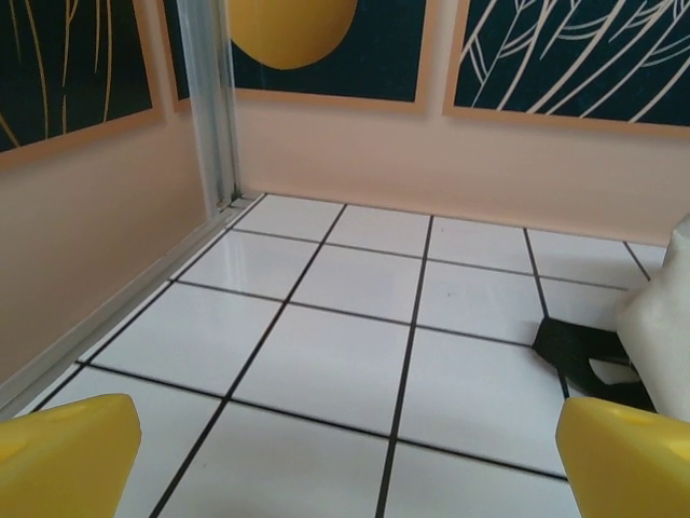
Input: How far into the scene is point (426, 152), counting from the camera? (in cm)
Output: 48.7 cm.
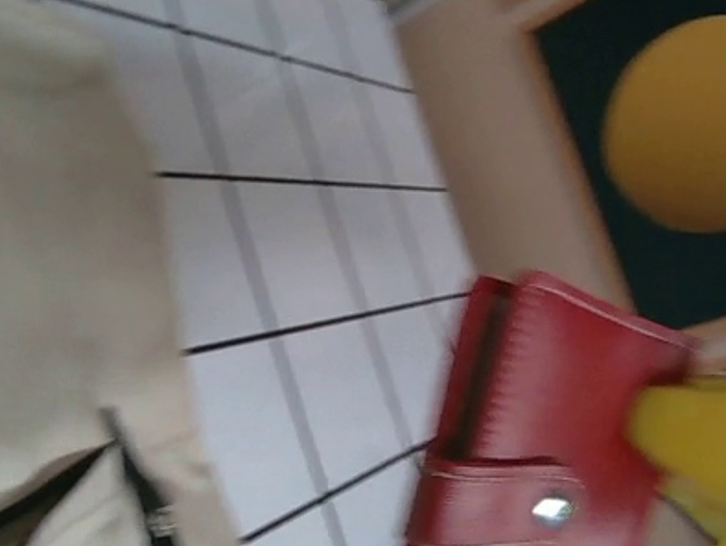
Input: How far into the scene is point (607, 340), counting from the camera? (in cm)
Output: 18.4 cm.
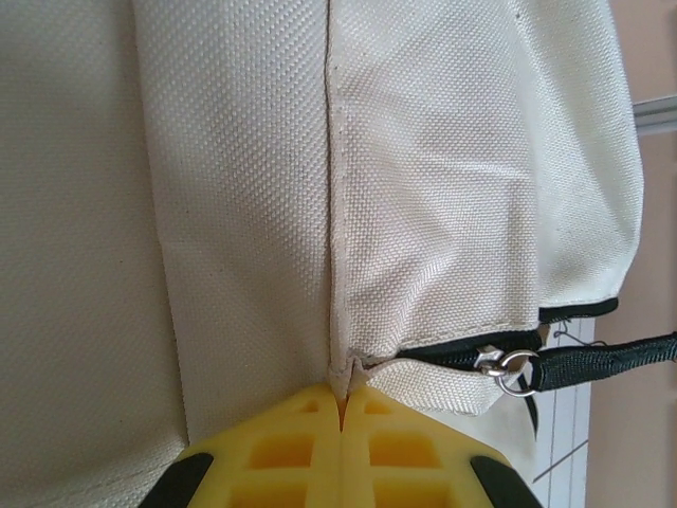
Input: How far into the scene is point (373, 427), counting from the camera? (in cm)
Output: 7.3 cm.
